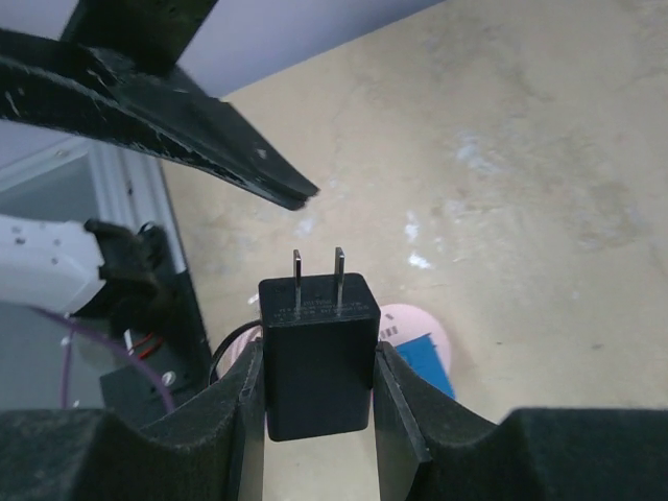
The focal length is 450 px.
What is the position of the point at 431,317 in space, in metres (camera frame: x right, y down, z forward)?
(0.096, 0.066, 0.446)

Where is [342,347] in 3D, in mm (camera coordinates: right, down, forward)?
(3, 28, 132)

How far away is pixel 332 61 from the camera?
1.988 ft

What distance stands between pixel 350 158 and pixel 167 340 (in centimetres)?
30.1

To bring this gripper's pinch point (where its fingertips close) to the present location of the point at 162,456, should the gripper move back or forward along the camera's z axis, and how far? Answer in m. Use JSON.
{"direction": "back", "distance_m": 0.096}

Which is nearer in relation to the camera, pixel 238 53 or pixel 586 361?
pixel 586 361

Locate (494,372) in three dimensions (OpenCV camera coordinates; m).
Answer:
(0.159, 0.121, 0.448)

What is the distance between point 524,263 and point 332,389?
0.394 m

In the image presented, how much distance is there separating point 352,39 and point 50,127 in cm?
59.3

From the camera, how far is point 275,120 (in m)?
0.590

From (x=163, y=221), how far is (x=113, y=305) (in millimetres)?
181

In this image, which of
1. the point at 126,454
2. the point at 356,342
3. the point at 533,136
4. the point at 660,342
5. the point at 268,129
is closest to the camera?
the point at 126,454

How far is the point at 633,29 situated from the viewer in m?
0.548

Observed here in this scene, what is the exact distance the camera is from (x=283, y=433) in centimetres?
14.2

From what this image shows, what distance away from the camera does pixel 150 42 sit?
159 mm

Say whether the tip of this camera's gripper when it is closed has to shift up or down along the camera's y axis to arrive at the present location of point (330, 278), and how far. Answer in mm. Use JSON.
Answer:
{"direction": "up", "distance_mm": 20}

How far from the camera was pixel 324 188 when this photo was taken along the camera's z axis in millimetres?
546

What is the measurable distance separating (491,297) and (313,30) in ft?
1.384

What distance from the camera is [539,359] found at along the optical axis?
0.445 meters

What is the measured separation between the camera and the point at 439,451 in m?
0.068

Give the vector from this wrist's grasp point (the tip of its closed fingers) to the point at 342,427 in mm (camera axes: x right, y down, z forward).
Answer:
(6, 31, 2)

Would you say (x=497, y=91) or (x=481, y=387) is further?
(x=497, y=91)

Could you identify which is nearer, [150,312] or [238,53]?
[150,312]

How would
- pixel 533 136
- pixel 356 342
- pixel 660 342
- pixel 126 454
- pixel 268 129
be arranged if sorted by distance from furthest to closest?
pixel 268 129 → pixel 533 136 → pixel 660 342 → pixel 356 342 → pixel 126 454

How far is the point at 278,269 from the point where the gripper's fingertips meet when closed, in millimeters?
379

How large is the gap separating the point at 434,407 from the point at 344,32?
25.46 inches

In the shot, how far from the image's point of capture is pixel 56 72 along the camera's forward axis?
4.71 inches
